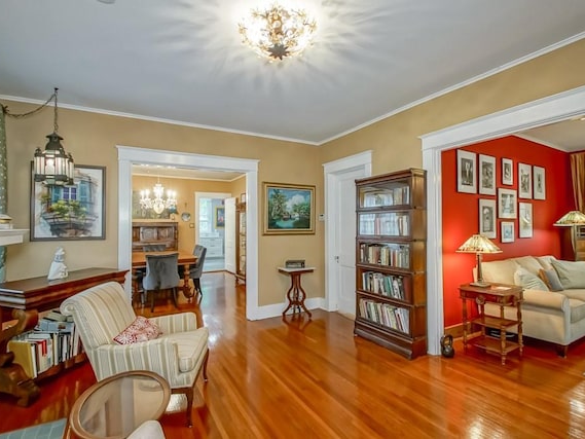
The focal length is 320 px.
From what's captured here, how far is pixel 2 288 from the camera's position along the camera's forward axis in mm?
2633

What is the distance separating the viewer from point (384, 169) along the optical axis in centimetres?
395

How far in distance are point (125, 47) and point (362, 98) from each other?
7.30ft

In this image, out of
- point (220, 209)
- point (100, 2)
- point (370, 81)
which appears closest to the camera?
point (100, 2)

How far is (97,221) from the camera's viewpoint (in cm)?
374

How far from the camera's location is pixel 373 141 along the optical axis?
4.11m

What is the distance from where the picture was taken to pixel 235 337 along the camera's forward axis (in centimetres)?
393

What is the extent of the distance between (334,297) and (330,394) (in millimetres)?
2543

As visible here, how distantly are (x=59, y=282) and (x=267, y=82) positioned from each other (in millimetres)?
2627

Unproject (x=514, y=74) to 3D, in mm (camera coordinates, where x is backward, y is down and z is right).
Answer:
(-2587, -1222, 1875)

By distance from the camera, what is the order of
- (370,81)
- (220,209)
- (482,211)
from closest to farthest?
(370,81) < (482,211) < (220,209)

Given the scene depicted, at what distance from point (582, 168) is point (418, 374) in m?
5.10

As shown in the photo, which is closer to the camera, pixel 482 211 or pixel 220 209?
pixel 482 211

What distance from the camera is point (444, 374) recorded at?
112 inches

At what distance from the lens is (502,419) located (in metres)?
2.15

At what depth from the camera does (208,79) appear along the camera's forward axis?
9.72 ft

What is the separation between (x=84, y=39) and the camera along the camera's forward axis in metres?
2.35

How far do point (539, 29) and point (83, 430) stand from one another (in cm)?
348

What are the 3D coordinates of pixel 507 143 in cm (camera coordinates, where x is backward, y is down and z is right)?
(-439, -109, 307)

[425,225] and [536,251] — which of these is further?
[536,251]

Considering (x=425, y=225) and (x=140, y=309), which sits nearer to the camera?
(x=425, y=225)

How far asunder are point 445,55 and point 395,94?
0.79 m

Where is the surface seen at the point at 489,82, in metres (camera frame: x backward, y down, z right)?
(-2.77, -1.23, 1.78)
